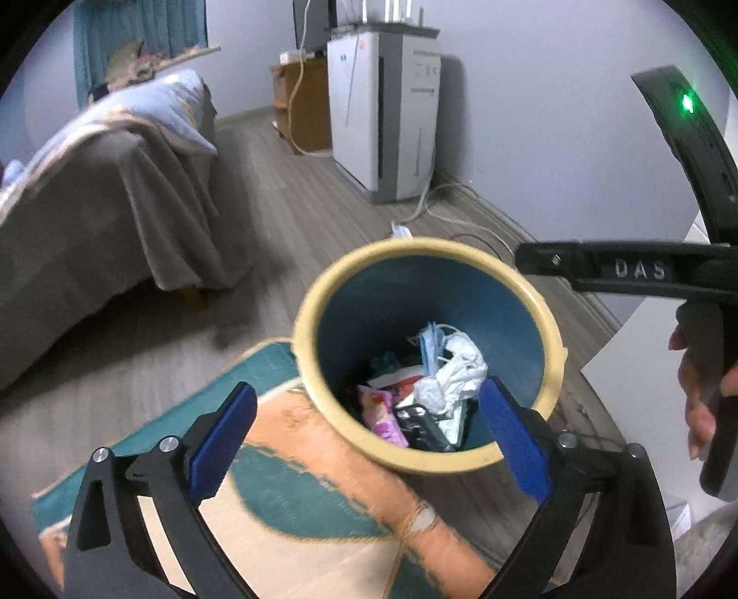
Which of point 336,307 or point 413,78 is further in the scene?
point 413,78

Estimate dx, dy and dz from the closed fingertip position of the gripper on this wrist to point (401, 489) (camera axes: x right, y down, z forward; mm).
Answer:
(25, 108, 55)

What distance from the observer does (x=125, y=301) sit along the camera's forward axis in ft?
2.03

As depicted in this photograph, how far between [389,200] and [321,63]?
31.12 inches

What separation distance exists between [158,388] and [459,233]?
2.869 feet

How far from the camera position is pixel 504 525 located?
0.31 metres

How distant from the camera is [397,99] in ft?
2.11

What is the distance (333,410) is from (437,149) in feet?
3.15

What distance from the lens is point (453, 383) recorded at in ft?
1.18

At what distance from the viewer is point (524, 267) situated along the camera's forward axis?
0.14 meters

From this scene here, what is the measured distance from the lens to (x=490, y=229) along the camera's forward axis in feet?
2.60

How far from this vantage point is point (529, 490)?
2.41 inches

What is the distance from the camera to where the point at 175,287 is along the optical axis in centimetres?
44.1

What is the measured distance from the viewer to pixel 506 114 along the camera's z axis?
560 millimetres

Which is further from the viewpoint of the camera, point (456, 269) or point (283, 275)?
point (283, 275)

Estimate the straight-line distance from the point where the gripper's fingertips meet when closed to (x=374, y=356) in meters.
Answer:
0.32

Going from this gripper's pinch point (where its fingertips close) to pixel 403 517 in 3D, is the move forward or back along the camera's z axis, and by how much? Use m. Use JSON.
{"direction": "forward", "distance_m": 0.035}

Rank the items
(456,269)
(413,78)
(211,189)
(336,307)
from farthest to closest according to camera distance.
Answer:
(211,189), (413,78), (456,269), (336,307)

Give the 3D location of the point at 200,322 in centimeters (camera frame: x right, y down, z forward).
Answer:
(-39.1, 4.2, 57.6)

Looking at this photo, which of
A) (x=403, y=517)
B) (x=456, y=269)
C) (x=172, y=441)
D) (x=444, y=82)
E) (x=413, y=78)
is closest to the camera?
(x=172, y=441)

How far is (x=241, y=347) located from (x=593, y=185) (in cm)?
83.5

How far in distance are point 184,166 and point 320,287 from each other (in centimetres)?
46.8

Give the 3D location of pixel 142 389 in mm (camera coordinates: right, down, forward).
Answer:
(-496, 186, 454)

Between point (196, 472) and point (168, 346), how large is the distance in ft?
2.07

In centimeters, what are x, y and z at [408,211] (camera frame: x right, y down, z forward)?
(12.4, -29.6, 86.7)

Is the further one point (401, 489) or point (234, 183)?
point (234, 183)

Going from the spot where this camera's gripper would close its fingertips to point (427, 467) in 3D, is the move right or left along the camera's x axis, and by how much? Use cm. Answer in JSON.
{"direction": "right", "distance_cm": 4.0}
